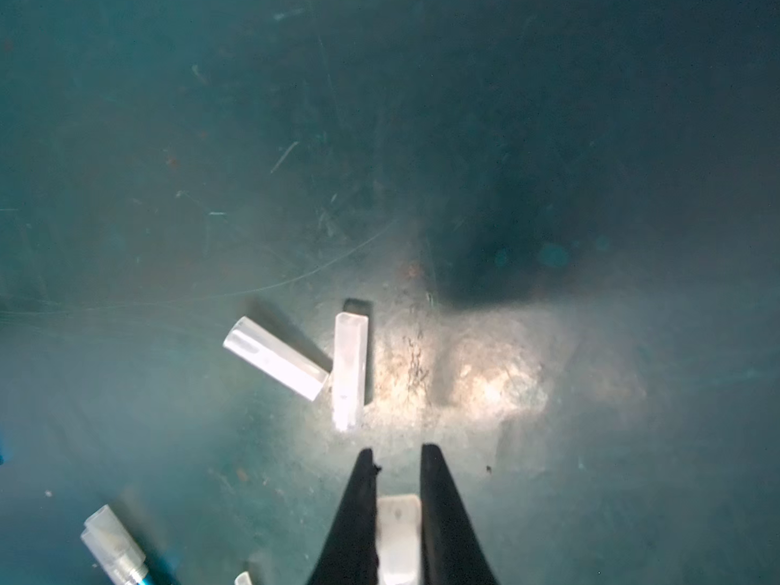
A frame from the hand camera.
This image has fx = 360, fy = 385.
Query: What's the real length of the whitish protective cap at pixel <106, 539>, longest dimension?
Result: 47 millimetres
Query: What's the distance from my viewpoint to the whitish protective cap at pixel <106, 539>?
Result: 212 millimetres
